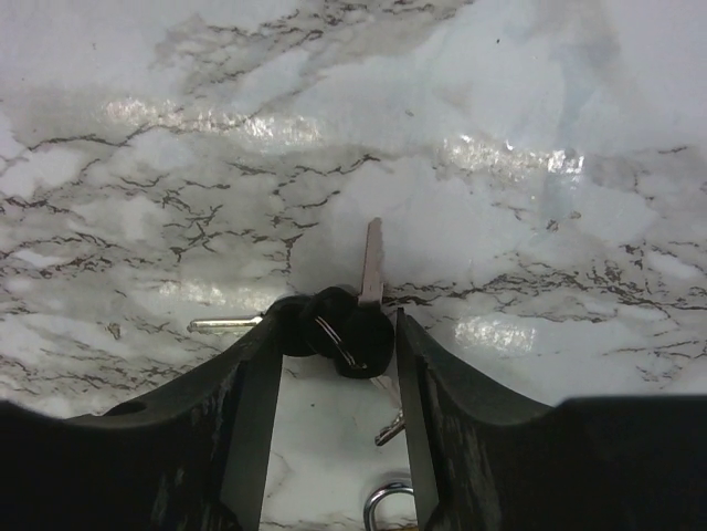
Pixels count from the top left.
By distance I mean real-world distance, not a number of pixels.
The spot at column 227, row 260 and the spot at column 545, row 331 sit about 11.6cm from each other.
The spot at column 584, row 75 lies at a distance from the spot at column 530, row 236 of about 5.2cm.
The photo places the spot at column 530, row 236 at a depth of 14.5cm.
The distance from the camera to the spot at column 411, row 84 is 13.7cm.
The distance from the camera to the spot at column 227, row 260 is 15.6cm.
By my estimate, the spot at column 584, row 75 is 13.2cm from the camera.
